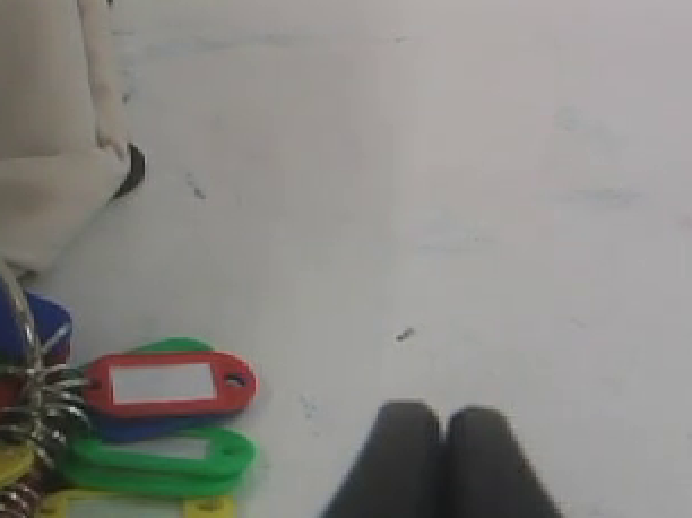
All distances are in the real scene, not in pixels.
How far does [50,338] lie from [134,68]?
0.593 ft

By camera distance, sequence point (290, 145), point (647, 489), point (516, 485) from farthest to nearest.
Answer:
1. point (290, 145)
2. point (647, 489)
3. point (516, 485)

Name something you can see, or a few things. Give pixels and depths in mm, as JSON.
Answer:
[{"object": "white worktop", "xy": [627, 107], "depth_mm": 451}, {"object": "key tags", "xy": [154, 458], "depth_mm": 306}]

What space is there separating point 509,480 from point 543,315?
263mm

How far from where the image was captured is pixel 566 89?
46.1 cm

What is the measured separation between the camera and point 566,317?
358 millimetres

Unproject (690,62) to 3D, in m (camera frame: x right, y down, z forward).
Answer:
(0.152, -0.087, 0.478)

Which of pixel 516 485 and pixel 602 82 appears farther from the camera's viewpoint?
pixel 602 82

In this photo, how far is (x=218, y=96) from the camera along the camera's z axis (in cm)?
45.2

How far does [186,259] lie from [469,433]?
0.276m

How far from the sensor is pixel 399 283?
1.212 ft

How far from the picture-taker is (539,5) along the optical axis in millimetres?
516

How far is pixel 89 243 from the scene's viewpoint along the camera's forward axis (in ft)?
1.258

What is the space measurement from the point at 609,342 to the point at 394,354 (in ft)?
0.224

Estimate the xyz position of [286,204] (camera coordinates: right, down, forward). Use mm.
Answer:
(-21, -19, 400)

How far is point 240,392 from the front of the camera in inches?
12.80

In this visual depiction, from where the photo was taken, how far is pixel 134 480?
0.302 meters
